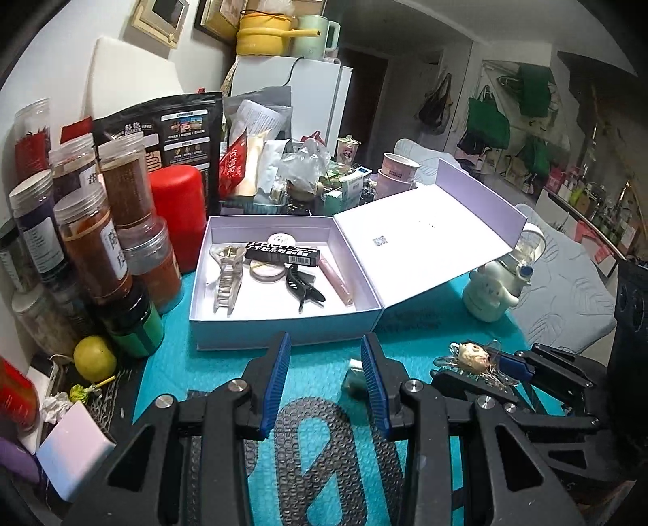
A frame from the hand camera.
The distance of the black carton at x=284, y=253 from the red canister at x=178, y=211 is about 16.9 centimetres.
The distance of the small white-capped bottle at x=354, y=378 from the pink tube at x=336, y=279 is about 17.3 centimetres.
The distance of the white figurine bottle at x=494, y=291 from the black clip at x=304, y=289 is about 30.4 centimetres.
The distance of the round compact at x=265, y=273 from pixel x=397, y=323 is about 21.0 centimetres.
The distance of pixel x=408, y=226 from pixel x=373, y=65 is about 384.9 centimetres.
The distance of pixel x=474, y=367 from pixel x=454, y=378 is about 1.3 centimetres.
